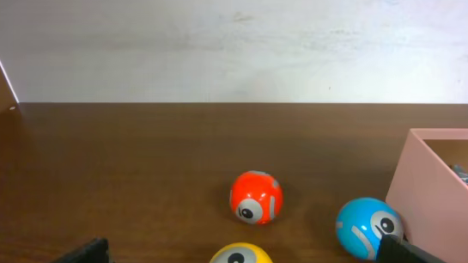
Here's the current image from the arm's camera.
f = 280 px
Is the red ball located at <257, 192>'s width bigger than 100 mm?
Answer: No
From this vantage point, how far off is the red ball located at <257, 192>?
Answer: About 290 mm from the camera.
